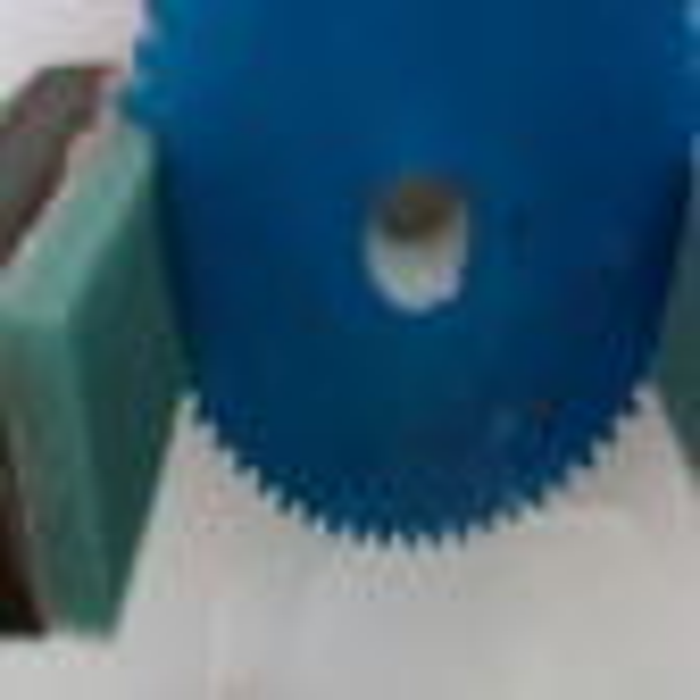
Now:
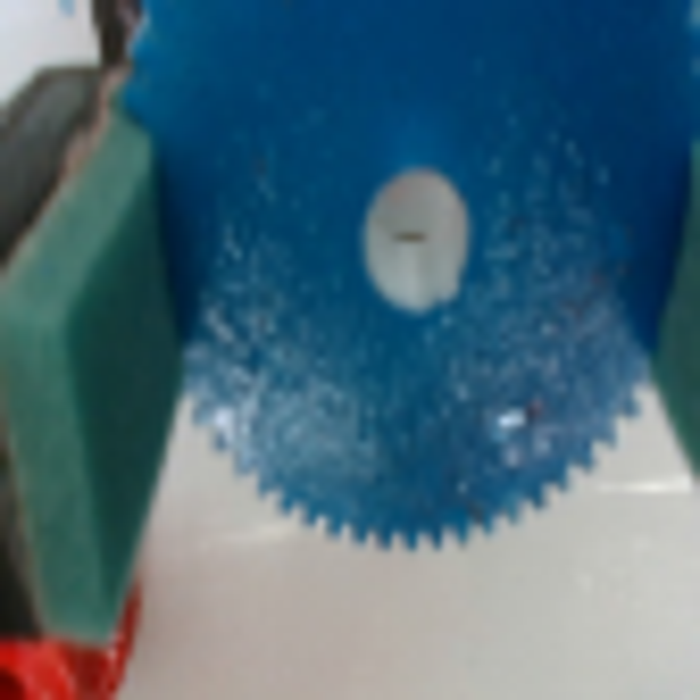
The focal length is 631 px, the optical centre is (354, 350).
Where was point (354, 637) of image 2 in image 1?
out of view
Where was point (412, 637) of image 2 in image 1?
out of view
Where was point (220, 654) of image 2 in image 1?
out of view
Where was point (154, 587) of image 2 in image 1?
out of view
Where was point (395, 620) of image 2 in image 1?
out of view
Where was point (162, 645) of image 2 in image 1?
out of view
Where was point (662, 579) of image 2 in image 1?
out of view
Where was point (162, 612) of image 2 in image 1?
out of view
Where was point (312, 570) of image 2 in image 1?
out of view
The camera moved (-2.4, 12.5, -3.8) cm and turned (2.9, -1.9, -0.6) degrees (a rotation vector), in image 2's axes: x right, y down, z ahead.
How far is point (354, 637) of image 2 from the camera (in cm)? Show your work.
Match in image 1: out of view, so can't triangulate
Estimated depth ≈ 37.0 cm
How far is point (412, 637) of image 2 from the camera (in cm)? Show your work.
Match in image 1: out of view, so can't triangulate
Estimated depth ≈ 36.9 cm
